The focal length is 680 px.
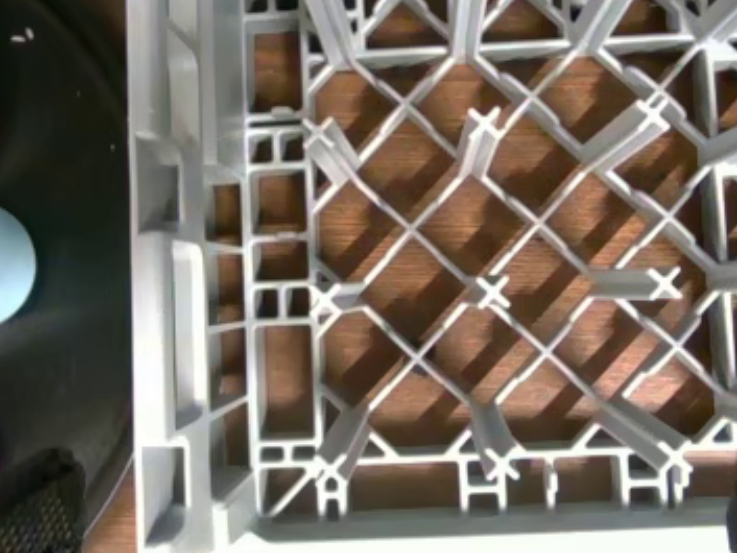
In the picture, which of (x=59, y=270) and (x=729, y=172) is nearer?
(x=729, y=172)

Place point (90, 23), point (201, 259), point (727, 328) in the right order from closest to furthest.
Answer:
point (201, 259) → point (727, 328) → point (90, 23)

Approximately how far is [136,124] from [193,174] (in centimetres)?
3.2

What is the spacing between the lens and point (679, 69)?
0.288 meters

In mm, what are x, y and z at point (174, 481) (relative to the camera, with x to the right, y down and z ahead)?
(-64, 68, 234)

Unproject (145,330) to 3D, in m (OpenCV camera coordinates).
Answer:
(-0.070, 0.017, 0.218)

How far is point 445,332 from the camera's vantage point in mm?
305

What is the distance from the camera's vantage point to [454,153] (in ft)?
0.989

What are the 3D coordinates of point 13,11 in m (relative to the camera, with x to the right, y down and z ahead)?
(-0.170, -0.127, 0.325)

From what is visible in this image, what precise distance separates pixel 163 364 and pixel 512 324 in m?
0.148

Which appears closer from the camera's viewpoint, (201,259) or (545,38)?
(201,259)

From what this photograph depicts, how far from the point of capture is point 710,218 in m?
0.287

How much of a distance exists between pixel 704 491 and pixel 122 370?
0.870ft

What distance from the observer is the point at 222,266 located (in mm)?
305

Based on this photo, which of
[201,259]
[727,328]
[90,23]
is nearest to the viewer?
[201,259]

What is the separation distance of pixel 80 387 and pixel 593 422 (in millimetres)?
232

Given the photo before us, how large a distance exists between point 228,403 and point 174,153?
105 millimetres

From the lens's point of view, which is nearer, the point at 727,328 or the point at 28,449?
the point at 727,328

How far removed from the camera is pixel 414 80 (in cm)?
30.4

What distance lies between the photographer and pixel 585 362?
0.983 feet

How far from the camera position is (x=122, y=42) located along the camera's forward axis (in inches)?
12.75

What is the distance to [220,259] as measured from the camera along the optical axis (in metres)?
0.304

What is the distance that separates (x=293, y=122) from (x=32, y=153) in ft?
0.422
